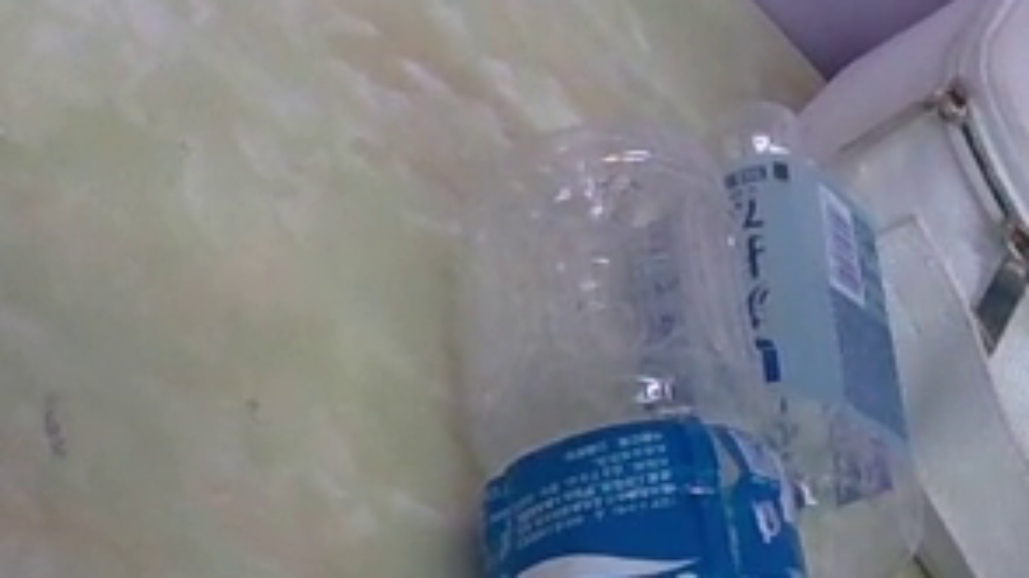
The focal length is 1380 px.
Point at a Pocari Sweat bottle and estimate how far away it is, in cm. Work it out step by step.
Pixel: (638, 520)
Endpoints: (484, 540), (793, 503)
Size in pixels = √((793 − 484)² + (540 − 503)²) = 311 px
Real size ≈ 6.2 cm
Depth = focal length × real size ÷ size in pixels = 1380 × 6.2 ÷ 311 = 27.5 cm
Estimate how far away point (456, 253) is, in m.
0.34
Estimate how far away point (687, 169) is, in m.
0.29
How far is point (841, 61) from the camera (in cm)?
57.6
